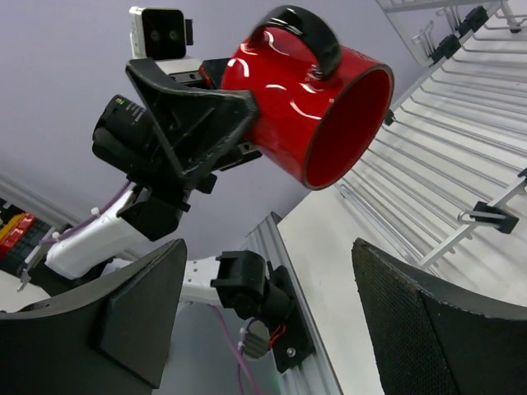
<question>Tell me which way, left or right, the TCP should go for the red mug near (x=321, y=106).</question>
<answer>right</answer>
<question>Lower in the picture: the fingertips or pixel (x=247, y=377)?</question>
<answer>pixel (x=247, y=377)</answer>
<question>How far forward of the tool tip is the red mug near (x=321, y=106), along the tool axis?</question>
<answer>6.5cm</answer>
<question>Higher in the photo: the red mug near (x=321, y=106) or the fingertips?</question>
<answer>the red mug near (x=321, y=106)</answer>
